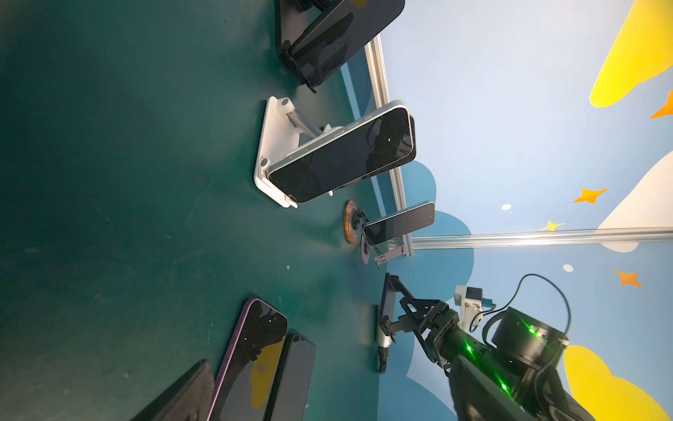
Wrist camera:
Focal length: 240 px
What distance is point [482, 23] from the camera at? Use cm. 44.5 centimetres.
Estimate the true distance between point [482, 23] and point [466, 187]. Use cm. 42.1 centimetres.
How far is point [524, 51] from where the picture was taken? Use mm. 468 millimetres.
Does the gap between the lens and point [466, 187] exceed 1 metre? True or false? False.
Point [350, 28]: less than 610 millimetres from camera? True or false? True.
